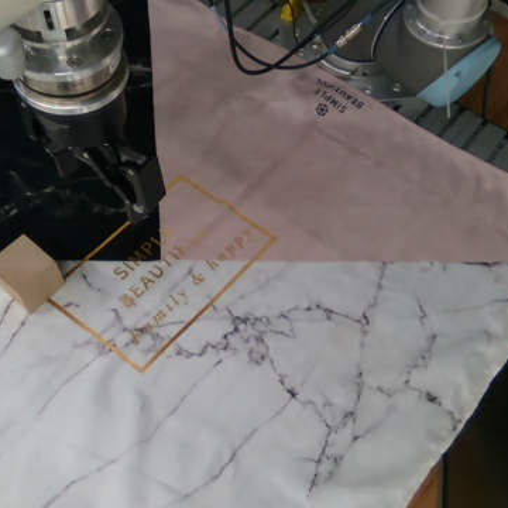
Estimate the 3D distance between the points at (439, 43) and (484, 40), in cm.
6.1
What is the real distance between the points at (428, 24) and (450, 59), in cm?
5.7
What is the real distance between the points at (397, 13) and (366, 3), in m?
0.045
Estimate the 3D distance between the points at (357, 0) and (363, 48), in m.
0.070
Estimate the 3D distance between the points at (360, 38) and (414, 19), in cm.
10.6
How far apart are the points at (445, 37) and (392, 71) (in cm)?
10.9
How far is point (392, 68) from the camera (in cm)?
91.5
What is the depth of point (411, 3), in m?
0.850
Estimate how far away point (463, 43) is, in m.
0.821
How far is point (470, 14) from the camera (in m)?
0.785
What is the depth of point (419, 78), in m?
0.884
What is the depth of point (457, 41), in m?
0.820
